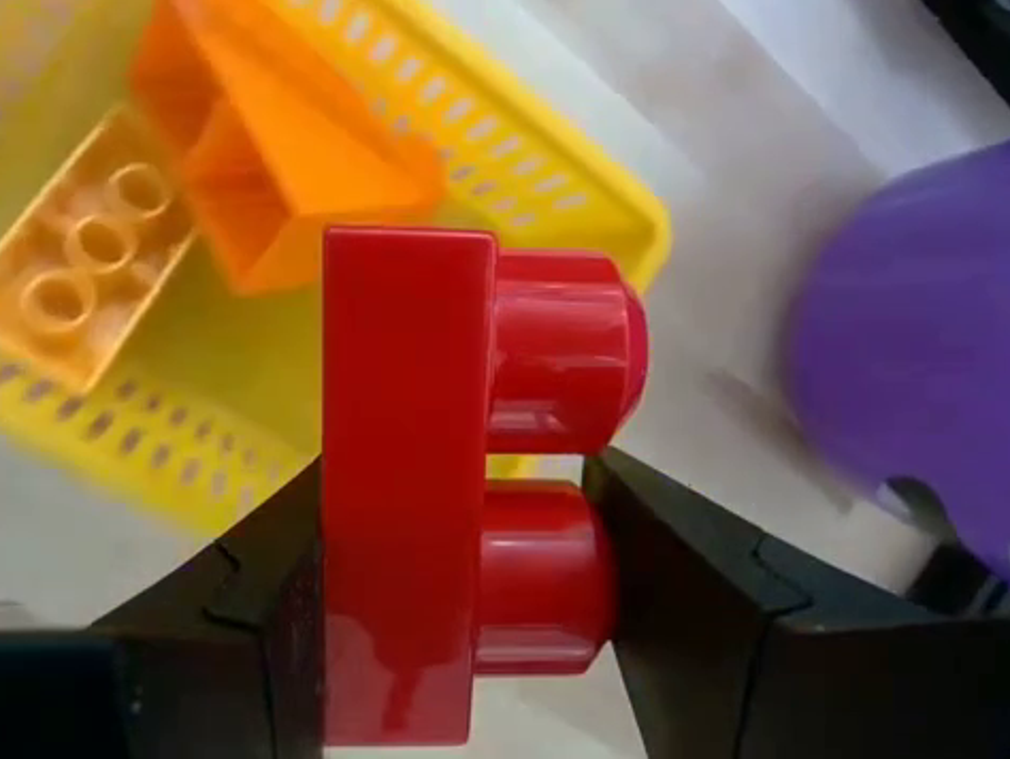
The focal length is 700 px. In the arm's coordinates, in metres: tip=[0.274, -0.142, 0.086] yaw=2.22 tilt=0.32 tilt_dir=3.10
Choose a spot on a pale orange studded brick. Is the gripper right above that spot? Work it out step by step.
Pale orange studded brick: at (73, 261)
Going straight down, the gripper lands at: (478, 489)
Offset right in the image ≈ -0.072 m
Offset up in the image ≈ 0.037 m
Image right, in the arm's axes = (cos(yaw), sin(yaw)) = (cos(2.22), sin(2.22)) = (-0.605, 0.797)
Image up, in the arm's axes = (-sin(yaw), cos(yaw)) = (-0.797, -0.605)
Move = offset right × image right + offset up × image up = -0.072 × (-0.605, 0.797) + 0.037 × (-0.797, -0.605) = (0.014, -0.080) m
Goal = tip + move = (0.274, -0.142) + (0.014, -0.080) = (0.288, -0.222) m
Length of the move = √(0.014² + (-0.080)²) = 0.081 m
Lined up (within 0.02 m)? 0.081 ≥ 0.02, so no
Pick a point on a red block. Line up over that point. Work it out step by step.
Red block: at (448, 493)
Going straight down, the gripper lands at: (478, 489)
Offset right in the image ≈ -0.013 m
Offset up in the image ≈ 0.008 m
Image right, in the arm's axes = (cos(yaw), sin(yaw)) = (cos(2.22), sin(2.22)) = (-0.605, 0.797)
Image up, in the arm's axes = (-sin(yaw), cos(yaw)) = (-0.797, -0.605)
Move = offset right × image right + offset up × image up = -0.013 × (-0.605, 0.797) + 0.008 × (-0.797, -0.605) = (0.001, -0.015) m
Goal = tip + move = (0.274, -0.142) + (0.001, -0.015) = (0.275, -0.157) m
Length of the move = √(0.001² + (-0.015)²) = 0.015 m
Lined up before moving (within 0.02 m)? 0.015 < 0.02, so yes
